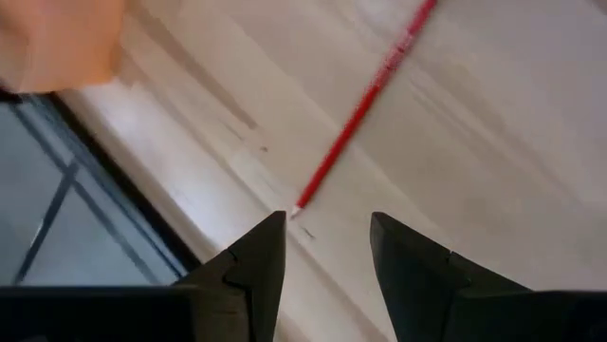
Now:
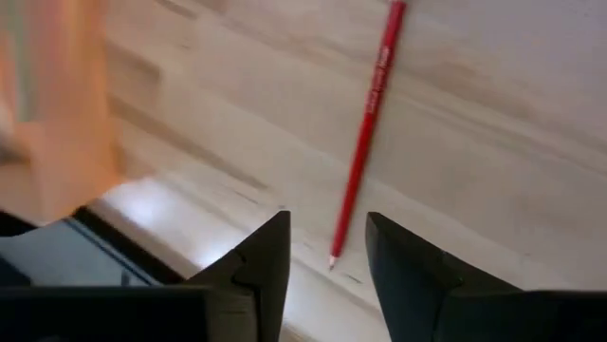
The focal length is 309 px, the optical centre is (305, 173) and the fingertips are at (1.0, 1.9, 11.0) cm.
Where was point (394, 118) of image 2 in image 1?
[394, 96]
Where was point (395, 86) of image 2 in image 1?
[404, 69]
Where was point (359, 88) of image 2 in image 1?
[372, 60]
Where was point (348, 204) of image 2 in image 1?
[327, 164]
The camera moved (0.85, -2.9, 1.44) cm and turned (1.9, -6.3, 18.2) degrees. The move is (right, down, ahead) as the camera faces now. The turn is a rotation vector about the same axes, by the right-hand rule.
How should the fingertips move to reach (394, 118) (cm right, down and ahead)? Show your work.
In image 1: (394, 96)
Lens distortion: small
Corrected for the turn = (394, 96) rotated by (-1.9, 6.3, -18.2) degrees = (402, 74)
Disparity in y = 74 - 118 = -44 px
Pixels from centre = 74 - 173 = -99 px
Depth = (focal length * move down - pixels from centre * move ahead) / disparity = (309 * (-2.9) - (-99) * 1.44) / (-44) = (-896.1 - (-142.56)) / (-44) = -753.54 / (-44) = 17.1 cm
Right of the camera = (x - centre x) * depth / focal length = (394 - 305) * 17.1 / 309 = 4.9 cm
Down from the camera = (y - centre y) * depth / focal length = (118 - 173) * 17.1 / 309 = -3.0 cm
Offset = (right, down, depth) - fingertips = (4.9, -3.0, 17.1) - (1.0, 1.9, 11.0) = (3.9, -4.9, 6.1) cm
Between the fingers? no
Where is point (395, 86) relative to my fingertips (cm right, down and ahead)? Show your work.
In image 1: (404, 69)
Lens distortion: small
Corrected for the turn = (404, 69) rotated by (-1.9, 6.3, -18.2) degrees = (403, 45)
Disparity in y = 45 - 86 = -41 px
Pixels from centre = 45 - 173 = -128 px
Depth = (focal length * move down - pixels from centre * move ahead) / disparity = (309 * (-2.9) - (-128) * 1.44) / (-41) = (-896.1 - (-184.32)) / (-41) = -711.78 / (-41) = 17.4 cm
Right of the camera = (x - centre x) * depth / focal length = (395 - 305) * 17.4 / 309 = 5.1 cm
Down from the camera = (y - centre y) * depth / focal length = (86 - 173) * 17.4 / 309 = -4.9 cm
Offset = (right, down, depth) - fingertips = (5.1, -4.9, 17.4) - (1.0, 1.9, 11.0) = (4.1, -6.8, 6.4) cm
Between the fingers? no
